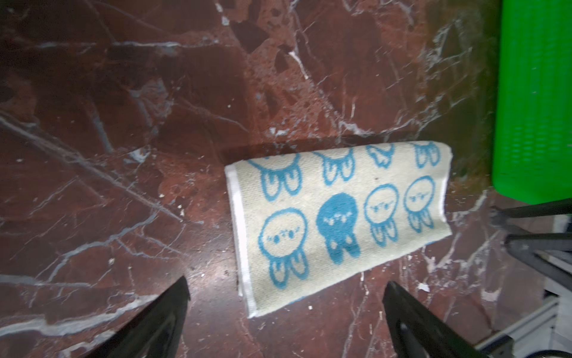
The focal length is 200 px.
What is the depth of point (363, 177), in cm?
20.4
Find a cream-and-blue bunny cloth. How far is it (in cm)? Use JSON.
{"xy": [332, 211], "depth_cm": 19.8}
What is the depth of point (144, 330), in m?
0.068
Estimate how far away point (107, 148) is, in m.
0.146
